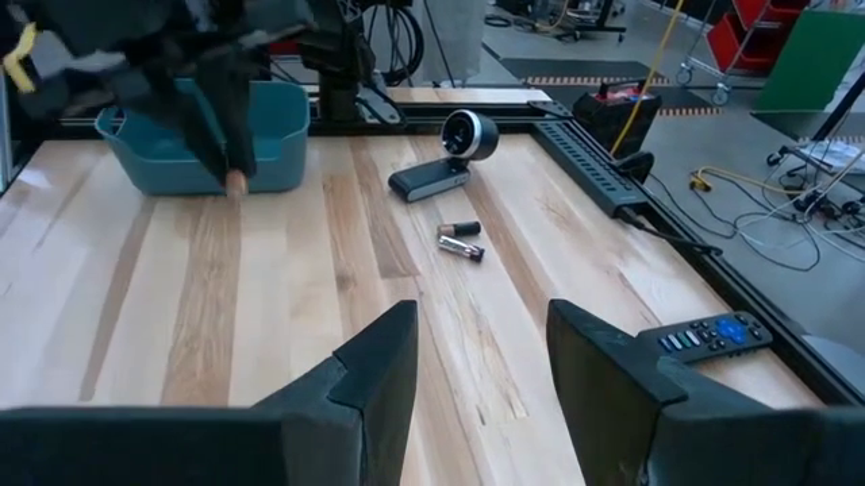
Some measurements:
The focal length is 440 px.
<question>To drag the remote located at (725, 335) away from the black-and-copper battery located at (457, 247), should I pull it rightward in the picture?</question>
<answer>yes</answer>
<question>If the gripper is at the image centre, which way, left or right, must it move in the image to get away from the remote?</question>
<answer>left</answer>
